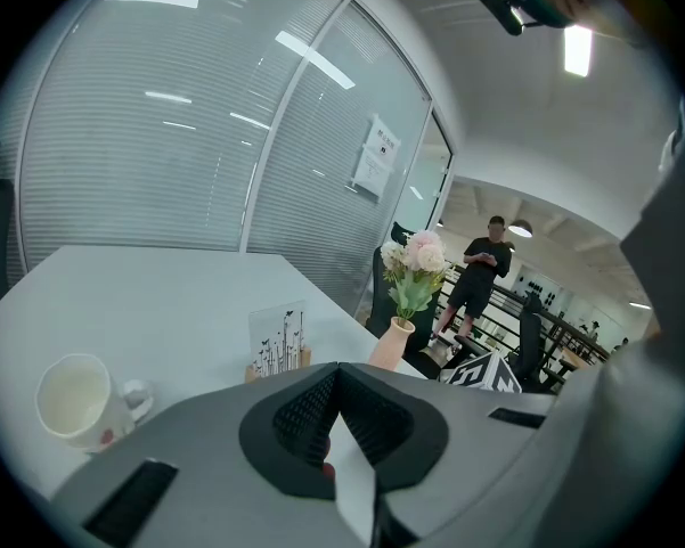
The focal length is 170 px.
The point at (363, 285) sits 159 cm from the camera.
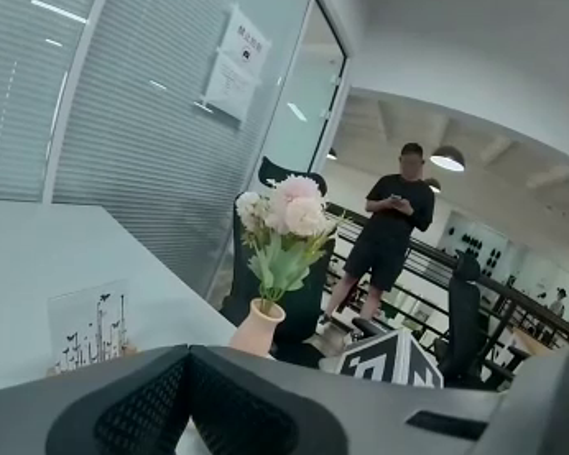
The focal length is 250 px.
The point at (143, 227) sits 96 cm from the camera.
